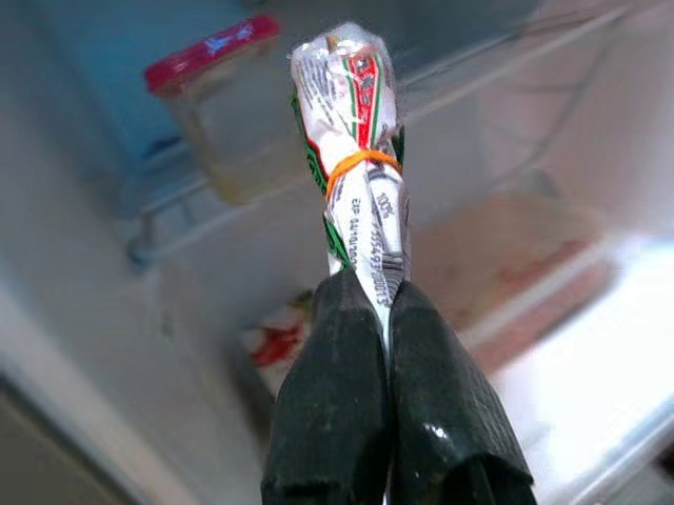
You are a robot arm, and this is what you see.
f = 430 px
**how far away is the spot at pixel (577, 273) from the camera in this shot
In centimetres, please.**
That's 31.2 centimeters.

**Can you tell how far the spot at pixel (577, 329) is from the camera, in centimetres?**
Estimated at 33.1 centimeters.

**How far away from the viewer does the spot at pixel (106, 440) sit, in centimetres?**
Around 11.8 centimeters.

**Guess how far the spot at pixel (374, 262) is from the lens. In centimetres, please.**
9.1 centimeters, roughly.

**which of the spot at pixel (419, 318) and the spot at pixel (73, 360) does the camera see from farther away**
The spot at pixel (73, 360) is more distant.

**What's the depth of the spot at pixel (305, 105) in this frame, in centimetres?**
12.8 centimeters.

